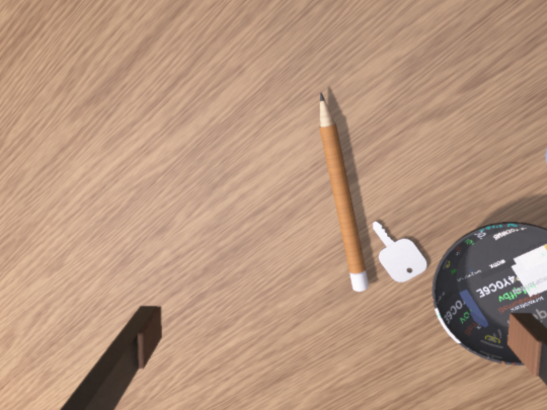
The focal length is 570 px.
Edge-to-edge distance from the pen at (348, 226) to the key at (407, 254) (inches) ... 0.4
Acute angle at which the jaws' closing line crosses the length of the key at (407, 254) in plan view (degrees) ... 51
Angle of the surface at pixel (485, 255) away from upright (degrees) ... 90
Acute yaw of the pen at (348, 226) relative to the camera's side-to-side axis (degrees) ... 76
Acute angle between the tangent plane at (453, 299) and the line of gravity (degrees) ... 39
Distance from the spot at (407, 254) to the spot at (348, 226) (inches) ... 1.7
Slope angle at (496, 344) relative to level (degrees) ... 61
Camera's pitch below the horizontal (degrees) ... 62
